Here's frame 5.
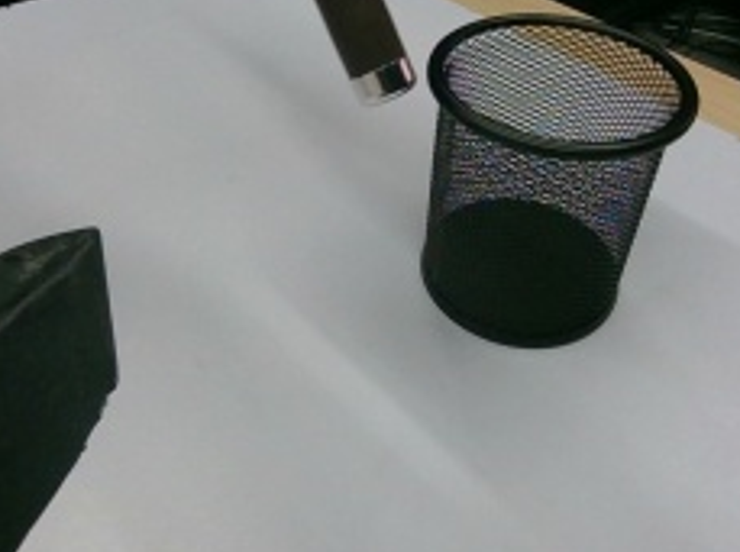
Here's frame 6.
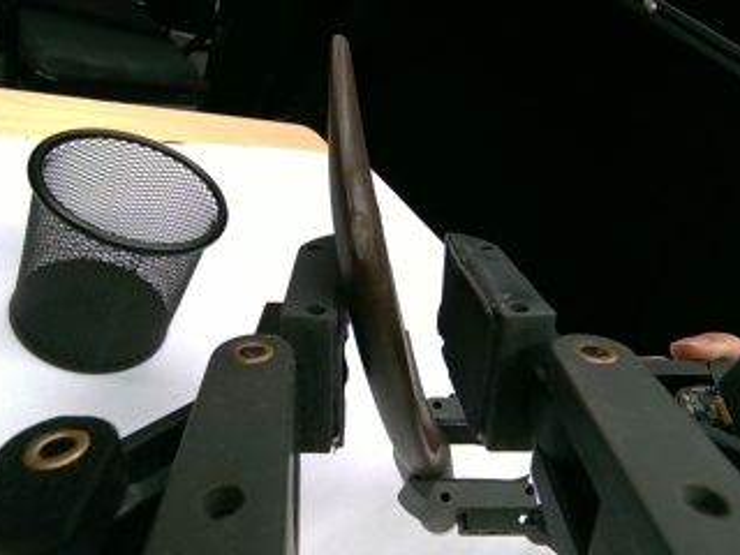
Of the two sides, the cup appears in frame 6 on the left.
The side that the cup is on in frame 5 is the right.
